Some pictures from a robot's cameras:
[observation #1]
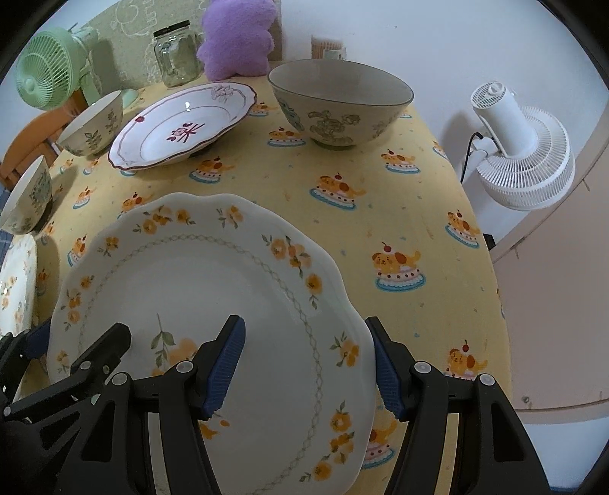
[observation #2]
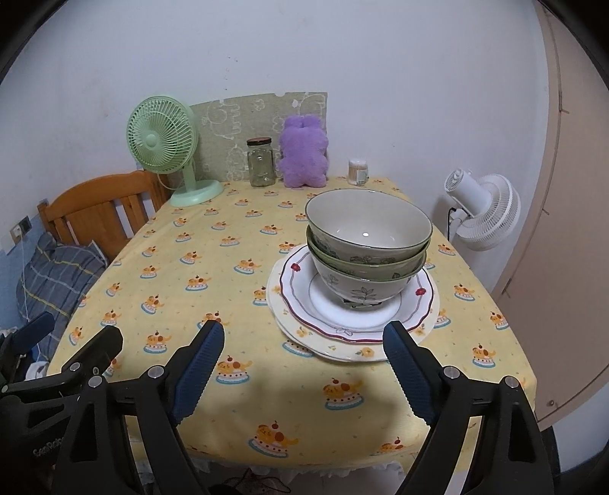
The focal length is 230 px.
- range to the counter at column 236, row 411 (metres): 0.187
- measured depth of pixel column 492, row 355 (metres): 0.207
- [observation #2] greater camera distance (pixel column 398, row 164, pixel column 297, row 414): pixel column 398, row 164
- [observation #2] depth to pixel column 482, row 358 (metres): 0.207
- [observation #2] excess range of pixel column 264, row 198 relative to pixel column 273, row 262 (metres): 0.211
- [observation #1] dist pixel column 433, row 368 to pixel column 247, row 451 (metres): 0.103
